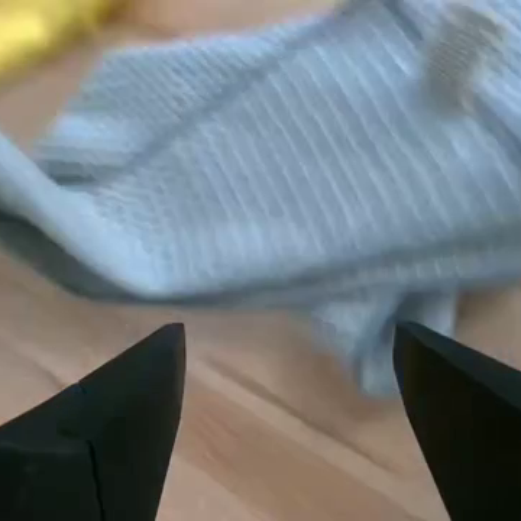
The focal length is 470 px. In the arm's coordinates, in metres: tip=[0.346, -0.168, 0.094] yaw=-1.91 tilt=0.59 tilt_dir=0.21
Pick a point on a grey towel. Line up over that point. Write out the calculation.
Grey towel: pixel (329, 159)
Spot straight below the gripper: (347, 336)
Error right in the picture ≈ -0.007 m
Error up in the picture ≈ 0.076 m
Picture right, in the arm's axes = (cos(yaw), sin(yaw)) = (cos(-1.91), sin(-1.91)) = (-0.333, -0.943)
Picture up, in the arm's axes = (-sin(yaw), cos(yaw)) = (0.943, -0.333)
Move = error right × picture right + error up × picture up = -0.007 × (-0.333, -0.943) + 0.076 × (0.943, -0.333) = (0.074, -0.019) m
New position = tip + move = (0.346, -0.168) + (0.074, -0.019) = (0.420, -0.187) m
Distance to move = √(0.074² + (-0.019)²) = 0.076 m
Lined up before the move (within 0.02 m)? 0.076 ≥ 0.02, so no
